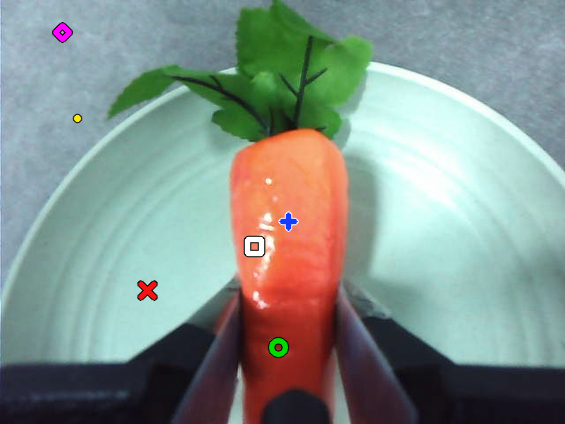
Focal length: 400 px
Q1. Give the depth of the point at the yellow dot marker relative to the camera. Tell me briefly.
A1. Around 19.2 cm.

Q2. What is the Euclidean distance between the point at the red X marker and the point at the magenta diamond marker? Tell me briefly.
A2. Roughly 15.0 cm.

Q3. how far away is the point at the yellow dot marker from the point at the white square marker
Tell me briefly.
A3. ~13.3 cm

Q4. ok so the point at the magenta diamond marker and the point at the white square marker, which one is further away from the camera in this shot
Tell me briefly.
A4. I'd go with the point at the magenta diamond marker.

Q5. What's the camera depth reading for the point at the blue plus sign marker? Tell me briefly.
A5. Roughly 11.4 cm from the viewpoint.

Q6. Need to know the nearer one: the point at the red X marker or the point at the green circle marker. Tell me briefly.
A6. The closer one is the point at the green circle marker.

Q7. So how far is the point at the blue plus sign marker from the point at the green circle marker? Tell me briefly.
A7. That's roughly 3.5 cm.

